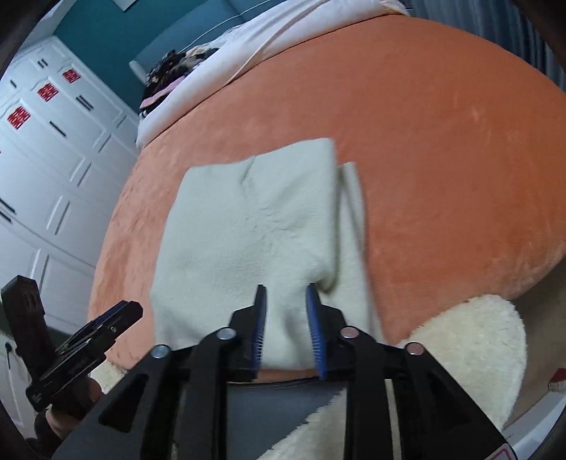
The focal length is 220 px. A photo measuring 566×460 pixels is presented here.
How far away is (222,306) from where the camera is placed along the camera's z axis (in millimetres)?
174

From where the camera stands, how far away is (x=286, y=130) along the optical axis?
1.187 feet

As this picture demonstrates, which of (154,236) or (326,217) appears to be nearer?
(326,217)

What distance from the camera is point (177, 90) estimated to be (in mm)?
780

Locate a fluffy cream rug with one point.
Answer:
(470,354)

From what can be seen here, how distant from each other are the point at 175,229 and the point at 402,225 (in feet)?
0.829

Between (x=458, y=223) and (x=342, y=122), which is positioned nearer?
(x=458, y=223)

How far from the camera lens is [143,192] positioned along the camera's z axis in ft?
1.958

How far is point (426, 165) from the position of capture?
209mm

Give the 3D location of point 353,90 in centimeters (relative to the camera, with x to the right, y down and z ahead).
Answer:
(13.2, -28.5, 34.0)

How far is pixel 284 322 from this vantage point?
15.2cm

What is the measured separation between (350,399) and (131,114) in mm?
2444

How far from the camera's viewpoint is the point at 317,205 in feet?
0.573

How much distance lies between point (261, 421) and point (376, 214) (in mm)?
248

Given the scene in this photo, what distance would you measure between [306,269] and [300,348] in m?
0.059

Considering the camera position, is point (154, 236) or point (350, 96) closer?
point (350, 96)

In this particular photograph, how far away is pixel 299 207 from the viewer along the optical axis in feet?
0.595

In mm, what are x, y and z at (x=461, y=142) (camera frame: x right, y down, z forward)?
(229, -125, 196)
